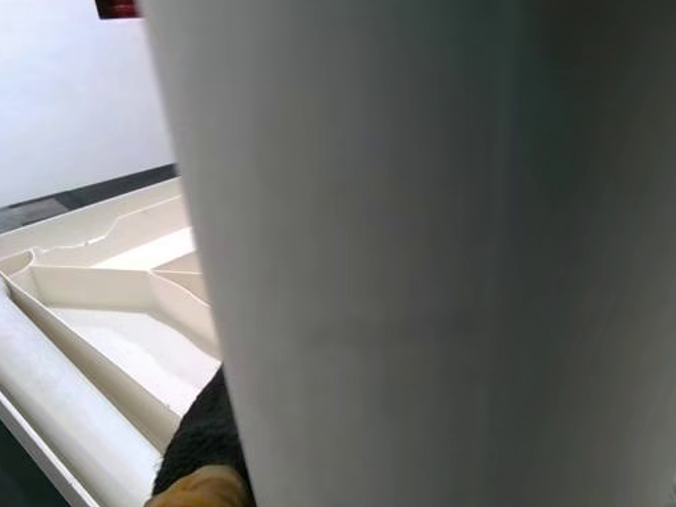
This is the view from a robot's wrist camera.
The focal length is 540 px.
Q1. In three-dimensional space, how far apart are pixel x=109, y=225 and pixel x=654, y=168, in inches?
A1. Roughly 19 inches

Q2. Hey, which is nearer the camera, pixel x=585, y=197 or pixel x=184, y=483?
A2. Pixel x=585, y=197

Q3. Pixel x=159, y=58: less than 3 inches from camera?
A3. Yes

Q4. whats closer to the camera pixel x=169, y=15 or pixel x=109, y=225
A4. Pixel x=169, y=15

